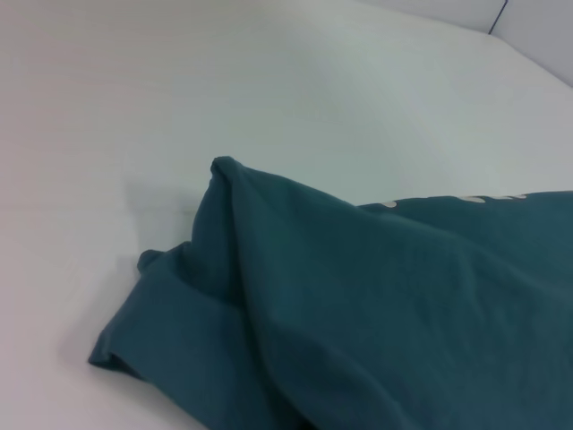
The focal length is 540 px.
**Question:** Between the spot at (x=58, y=133) and the shirt at (x=375, y=305), what's closest to the camera?
Options: the spot at (x=58, y=133) | the shirt at (x=375, y=305)
**Answer:** the shirt at (x=375, y=305)

**Question:** I'd like the distance from the camera to the spot at (x=121, y=35).
Options: 26.2 cm | 53.4 cm
**Answer:** 53.4 cm

**Question:** the depth at the spot at (x=166, y=83)?
Options: 48.2 cm | 71.7 cm | 32.4 cm | 106.7 cm
**Answer:** 48.2 cm

**Question:** How far does the spot at (x=304, y=148) lie from the point of view of this shot?
Options: 46.9 cm | 12.5 cm | 24.2 cm
**Answer:** 46.9 cm

**Question:** Is distance camera to the spot at (x=348, y=367) smaller than 12 cm?
Options: Yes | No
**Answer:** No

